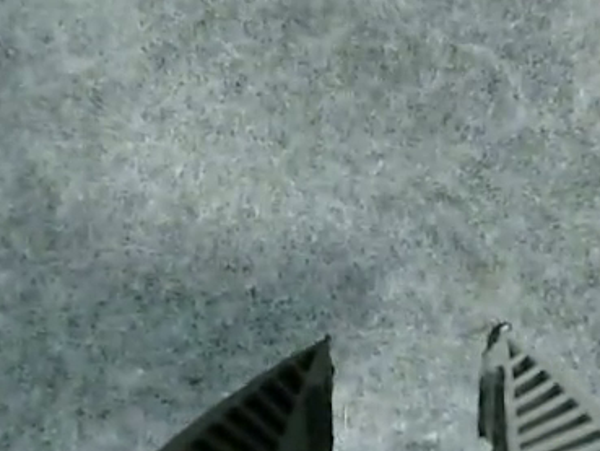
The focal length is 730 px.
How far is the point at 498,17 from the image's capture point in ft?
0.548

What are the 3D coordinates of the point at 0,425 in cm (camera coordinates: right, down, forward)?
(-7.4, 5.0, 18.9)

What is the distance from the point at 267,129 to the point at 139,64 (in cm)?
3.8

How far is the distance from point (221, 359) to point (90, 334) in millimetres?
35

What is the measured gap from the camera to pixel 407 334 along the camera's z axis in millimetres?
164

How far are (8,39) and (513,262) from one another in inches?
5.49

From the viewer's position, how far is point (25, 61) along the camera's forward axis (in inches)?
7.79

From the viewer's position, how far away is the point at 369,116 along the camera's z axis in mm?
172

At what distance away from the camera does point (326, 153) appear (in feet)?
0.571

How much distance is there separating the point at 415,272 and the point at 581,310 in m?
0.037

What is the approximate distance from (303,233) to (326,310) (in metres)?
0.019

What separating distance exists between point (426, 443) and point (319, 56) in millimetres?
93

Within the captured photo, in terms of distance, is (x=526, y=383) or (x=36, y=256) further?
(x=36, y=256)

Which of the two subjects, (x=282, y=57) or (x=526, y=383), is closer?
(x=526, y=383)

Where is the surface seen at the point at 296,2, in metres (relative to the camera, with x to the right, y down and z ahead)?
(-0.001, -0.054, 0.180)

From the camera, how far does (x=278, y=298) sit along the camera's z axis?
17.3 centimetres

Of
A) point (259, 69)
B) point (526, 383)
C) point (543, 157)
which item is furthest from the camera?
point (259, 69)

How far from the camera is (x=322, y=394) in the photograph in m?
0.122

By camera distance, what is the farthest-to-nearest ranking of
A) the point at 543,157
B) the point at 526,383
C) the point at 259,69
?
the point at 259,69 > the point at 543,157 > the point at 526,383

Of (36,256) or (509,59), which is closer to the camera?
(509,59)

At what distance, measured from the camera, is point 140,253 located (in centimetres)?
18.4

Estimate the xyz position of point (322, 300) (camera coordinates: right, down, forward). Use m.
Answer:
(0.005, 0.017, 0.170)

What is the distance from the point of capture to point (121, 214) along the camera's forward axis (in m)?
0.186
